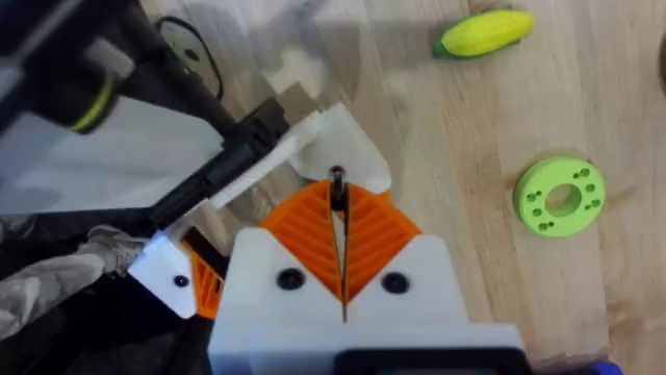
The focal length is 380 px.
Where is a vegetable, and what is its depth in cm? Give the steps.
Position in the image: (484, 34)
Opposite edges: (432, 50), (532, 17)
Apparent size = √((532 - 432)² + (50 - 17)²) = 105 px
Physical size ≈ 9.0 cm
Depth = focal length · physical size / apparent size = 380 · 9.0 / 105 = 32.6 cm
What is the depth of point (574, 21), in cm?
35.6
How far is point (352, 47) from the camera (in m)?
0.364
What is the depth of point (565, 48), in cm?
36.4
